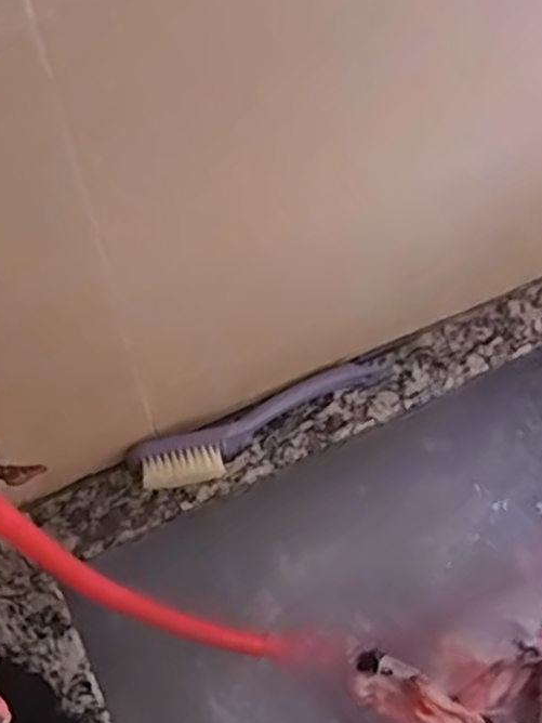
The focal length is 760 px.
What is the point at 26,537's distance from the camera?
0.434 metres

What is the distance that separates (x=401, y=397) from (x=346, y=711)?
0.277 meters

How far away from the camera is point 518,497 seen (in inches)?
28.87

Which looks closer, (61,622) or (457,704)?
(61,622)

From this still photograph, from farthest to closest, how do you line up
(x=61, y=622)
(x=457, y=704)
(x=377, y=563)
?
1. (x=377, y=563)
2. (x=457, y=704)
3. (x=61, y=622)

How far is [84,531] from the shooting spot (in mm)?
584

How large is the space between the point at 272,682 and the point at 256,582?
87 mm

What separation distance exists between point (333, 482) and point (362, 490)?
3.0 cm

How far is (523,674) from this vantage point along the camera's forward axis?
65.5 cm

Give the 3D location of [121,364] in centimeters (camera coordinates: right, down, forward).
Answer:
(-9.7, 0.2, 49.1)

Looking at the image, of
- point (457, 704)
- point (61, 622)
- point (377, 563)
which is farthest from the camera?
point (377, 563)

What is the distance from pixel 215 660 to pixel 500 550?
0.920ft

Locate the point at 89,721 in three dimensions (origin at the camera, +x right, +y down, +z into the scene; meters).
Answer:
(-0.130, 0.257, 0.518)

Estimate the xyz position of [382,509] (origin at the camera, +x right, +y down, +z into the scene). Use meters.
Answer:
(0.108, 0.144, 0.729)

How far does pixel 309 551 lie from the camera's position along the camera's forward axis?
69.9 cm

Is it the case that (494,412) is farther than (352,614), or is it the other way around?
(494,412)

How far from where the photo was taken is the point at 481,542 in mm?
704

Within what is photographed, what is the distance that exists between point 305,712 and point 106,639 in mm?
186

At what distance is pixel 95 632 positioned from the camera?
619 mm

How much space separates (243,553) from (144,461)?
16.0 cm

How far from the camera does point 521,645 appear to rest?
0.639m

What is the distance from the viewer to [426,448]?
0.755 meters
